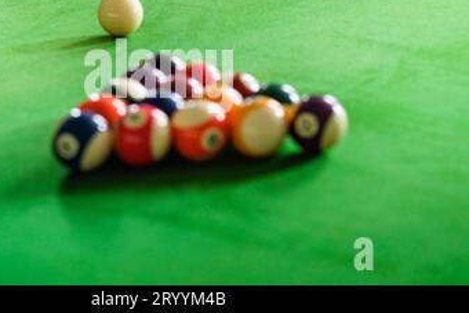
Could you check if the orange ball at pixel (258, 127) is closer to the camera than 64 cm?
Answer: No
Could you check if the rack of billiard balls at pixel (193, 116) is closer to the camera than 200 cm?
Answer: Yes
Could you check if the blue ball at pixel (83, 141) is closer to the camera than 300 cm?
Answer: Yes
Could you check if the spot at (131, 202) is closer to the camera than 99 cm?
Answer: No
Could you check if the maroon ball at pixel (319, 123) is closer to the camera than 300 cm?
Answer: Yes
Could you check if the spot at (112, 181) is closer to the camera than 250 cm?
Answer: Yes
